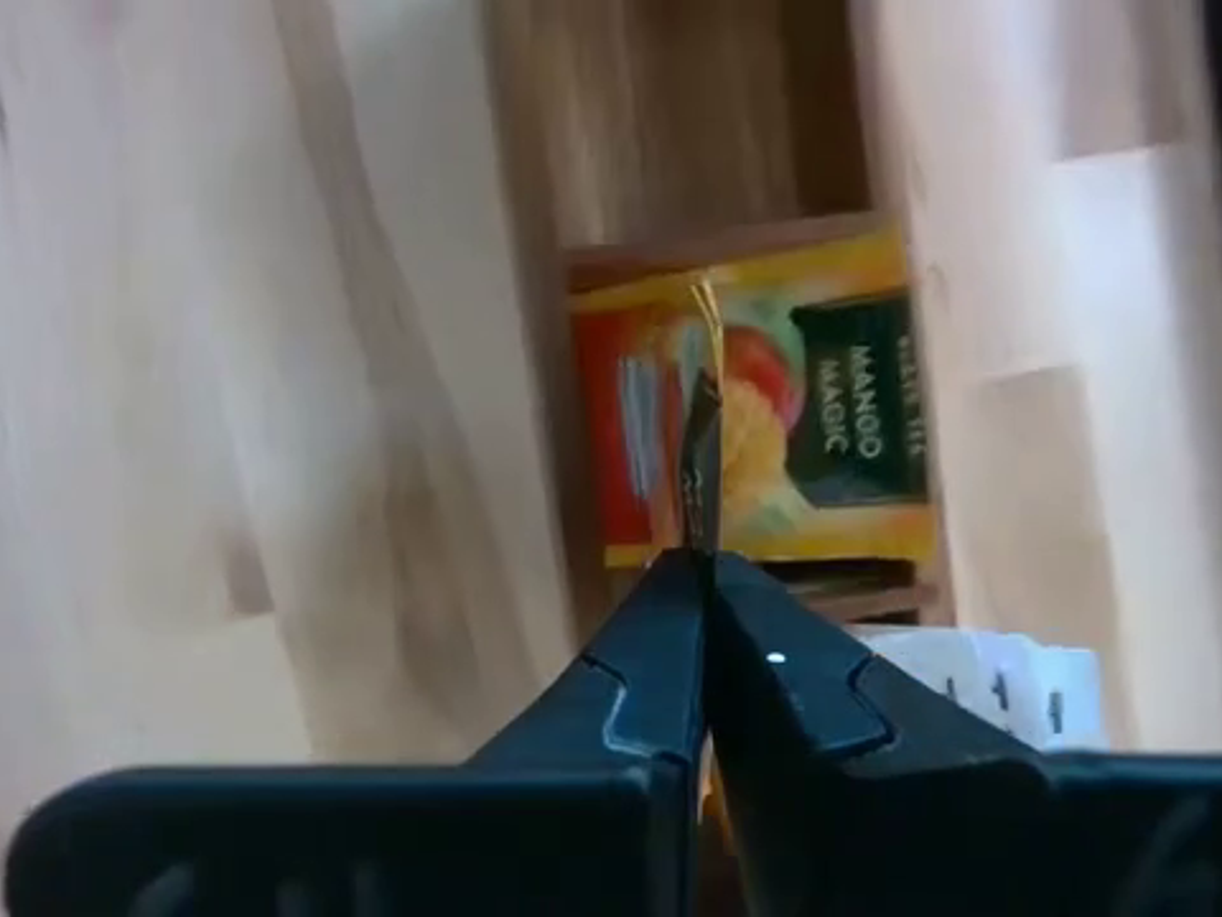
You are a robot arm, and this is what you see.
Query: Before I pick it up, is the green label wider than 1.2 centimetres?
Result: yes
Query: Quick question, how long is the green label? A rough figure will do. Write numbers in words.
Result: four centimetres
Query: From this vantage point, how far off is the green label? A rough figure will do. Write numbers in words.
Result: seventeen centimetres
